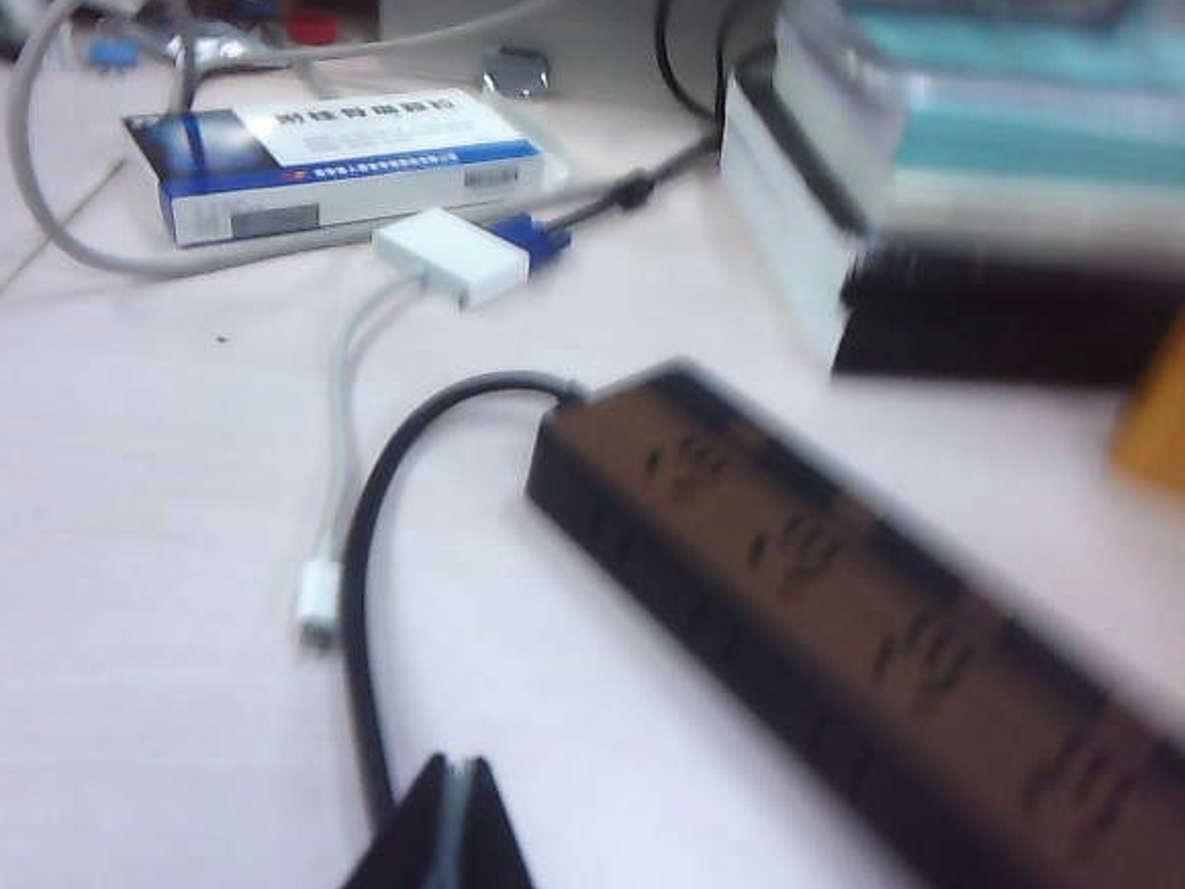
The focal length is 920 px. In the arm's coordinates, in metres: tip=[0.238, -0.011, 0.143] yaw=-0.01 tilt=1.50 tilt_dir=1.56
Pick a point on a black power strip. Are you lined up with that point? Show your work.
Black power strip: at (859, 624)
Where the gripper would land if lowered vertically: below the picture
Error right in the picture ~ 0.103 m
Error up in the picture ~ 0.118 m
Picture right, in the arm's axes = (cos(yaw), sin(yaw)) = (cos(-0.01), sin(-0.01)) = (1.000, -0.010)
Picture up, in the arm's axes = (-sin(yaw), cos(yaw)) = (0.010, 1.000)
Move = error right * picture right + error up * picture up = 0.103 * (1.000, -0.010) + 0.118 * (0.010, 1.000) = (0.104, 0.117) m
New position = tip + move = (0.238, -0.011) + (0.104, 0.117) = (0.342, 0.106) m
Length of the move = sqrt(0.104**2 + 0.117**2) = 0.157 m
Lined up (within 0.02 m)? 0.157 >= 0.02, so no
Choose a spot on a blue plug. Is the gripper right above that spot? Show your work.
Blue plug: at (534, 238)
Where the gripper would land if lowered vertically: below the picture
Error right in the picture ~ 0.009 m
Error up in the picture ~ 0.344 m
Picture right, in the arm's axes = (cos(yaw), sin(yaw)) = (cos(-0.01), sin(-0.01)) = (1.000, -0.010)
Picture up, in the arm's axes = (-sin(yaw), cos(yaw)) = (0.010, 1.000)
Move = error right * picture right + error up * picture up = 0.009 * (1.000, -0.010) + 0.344 * (0.010, 1.000) = (0.012, 0.344) m
New position = tip + move = (0.238, -0.011) + (0.012, 0.344) = (0.250, 0.333) m
Length of the move = sqrt(0.012**2 + 0.344**2) = 0.344 m
Lined up (within 0.02 m)? 0.344 >= 0.02, so no
